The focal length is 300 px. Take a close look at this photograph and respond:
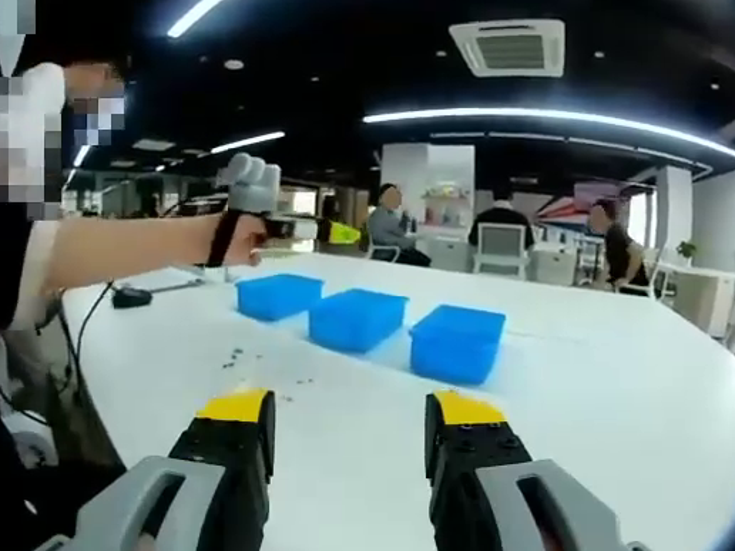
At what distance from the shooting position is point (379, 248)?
297.6cm

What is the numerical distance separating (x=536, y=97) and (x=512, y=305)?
10.485 feet

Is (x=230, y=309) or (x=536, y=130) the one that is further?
(x=536, y=130)

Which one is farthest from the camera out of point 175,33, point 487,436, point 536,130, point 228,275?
point 536,130

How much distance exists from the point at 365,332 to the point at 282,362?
0.13m

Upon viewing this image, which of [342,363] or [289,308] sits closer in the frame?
[342,363]

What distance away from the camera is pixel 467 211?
12.726 feet

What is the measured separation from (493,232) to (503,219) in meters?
0.15

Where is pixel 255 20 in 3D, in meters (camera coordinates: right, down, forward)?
(-0.909, -2.133, 1.715)

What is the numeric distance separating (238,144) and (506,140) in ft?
14.87

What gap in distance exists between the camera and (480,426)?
0.08 meters

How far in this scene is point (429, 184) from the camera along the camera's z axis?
4122mm

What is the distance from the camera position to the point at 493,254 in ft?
8.51

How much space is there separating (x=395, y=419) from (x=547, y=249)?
3.00 meters

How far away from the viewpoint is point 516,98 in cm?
275.3

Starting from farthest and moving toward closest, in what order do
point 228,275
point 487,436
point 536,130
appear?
point 536,130, point 228,275, point 487,436

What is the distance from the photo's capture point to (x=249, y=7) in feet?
5.01

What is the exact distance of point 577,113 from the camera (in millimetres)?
2594

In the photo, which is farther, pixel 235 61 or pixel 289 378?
pixel 235 61

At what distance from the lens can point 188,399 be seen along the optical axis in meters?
0.27

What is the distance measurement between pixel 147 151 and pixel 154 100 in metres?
1.42

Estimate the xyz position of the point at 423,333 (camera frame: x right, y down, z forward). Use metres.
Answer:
(0.074, 0.077, 0.388)

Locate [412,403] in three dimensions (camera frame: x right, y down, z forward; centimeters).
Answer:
(5.2, 14.5, 31.7)
